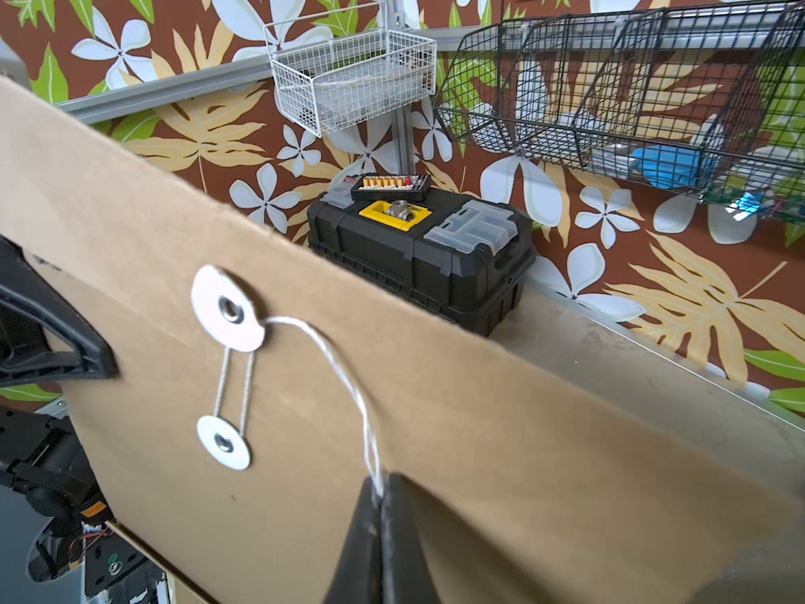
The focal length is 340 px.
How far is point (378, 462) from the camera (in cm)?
9.2
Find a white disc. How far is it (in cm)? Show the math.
Pixel: (224, 443)
Endpoints: (200, 418), (248, 466)
Size in pixels = sqrt((248 - 200)^2 + (466 - 418)^2) = 68 px
Physical size ≈ 2.4 cm
Depth = focal length * physical size / size in pixels = 340 * 2.4 / 68 = 12.0 cm
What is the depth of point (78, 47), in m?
0.466
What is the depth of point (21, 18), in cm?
42.7
